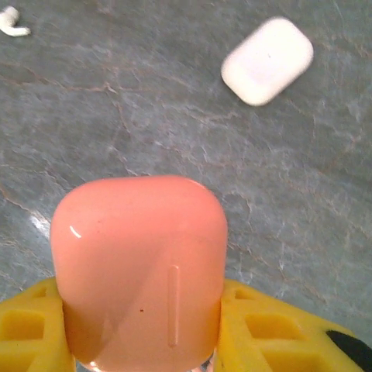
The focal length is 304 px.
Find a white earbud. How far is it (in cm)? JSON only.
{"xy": [11, 22], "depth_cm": 26.9}
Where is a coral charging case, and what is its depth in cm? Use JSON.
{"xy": [139, 264], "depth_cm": 6.8}
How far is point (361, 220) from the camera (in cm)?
21.0
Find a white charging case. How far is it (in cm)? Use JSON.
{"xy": [268, 62], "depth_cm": 21.0}
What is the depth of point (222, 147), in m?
0.232
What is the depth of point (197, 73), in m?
0.239
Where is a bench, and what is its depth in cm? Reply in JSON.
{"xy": [152, 117], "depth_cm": 24.5}
